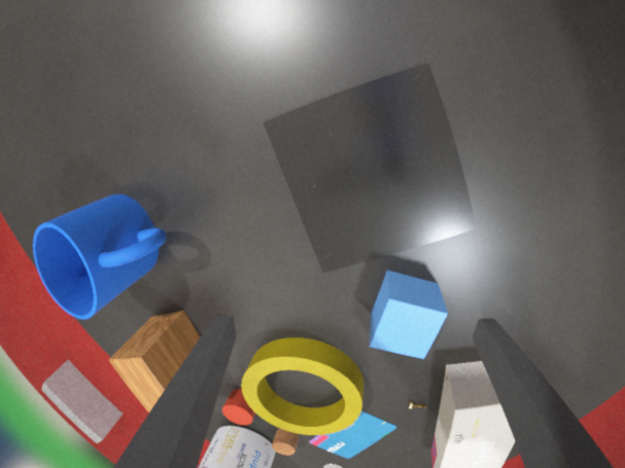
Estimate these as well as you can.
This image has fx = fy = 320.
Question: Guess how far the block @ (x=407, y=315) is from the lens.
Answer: Roughly 18.3 cm.

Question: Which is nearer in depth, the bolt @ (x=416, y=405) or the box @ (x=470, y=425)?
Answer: The box is the nearer one.

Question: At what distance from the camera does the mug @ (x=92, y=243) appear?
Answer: Depth: 17.8 cm.

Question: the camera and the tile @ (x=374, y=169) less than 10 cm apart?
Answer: No

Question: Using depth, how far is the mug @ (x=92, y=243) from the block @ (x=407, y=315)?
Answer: ~20.6 cm

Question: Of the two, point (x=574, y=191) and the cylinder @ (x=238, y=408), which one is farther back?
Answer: The cylinder @ (x=238, y=408) lies farther out.

